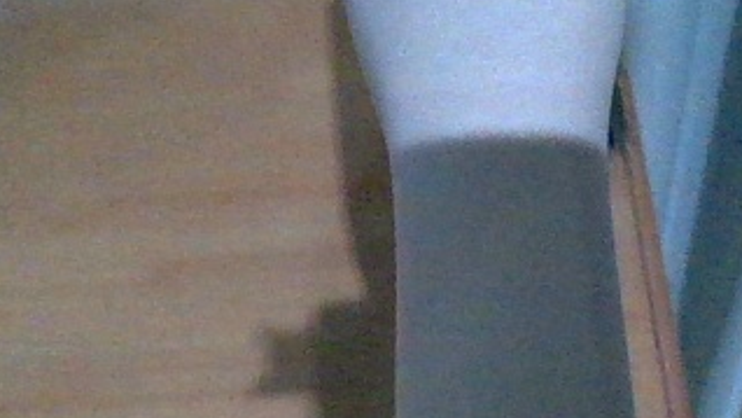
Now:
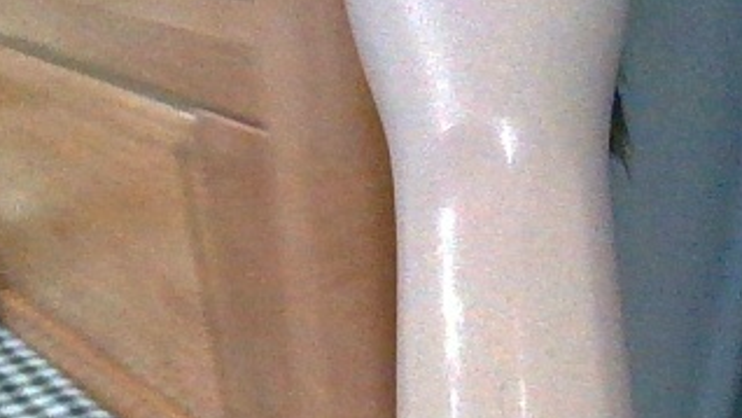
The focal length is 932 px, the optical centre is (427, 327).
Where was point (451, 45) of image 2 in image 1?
moved
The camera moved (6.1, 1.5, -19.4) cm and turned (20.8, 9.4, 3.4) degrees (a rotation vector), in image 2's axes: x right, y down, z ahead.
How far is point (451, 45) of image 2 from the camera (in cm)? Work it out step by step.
Match in image 1: it moved, so can't triangulate
Depth by eye ~ 9.6 cm
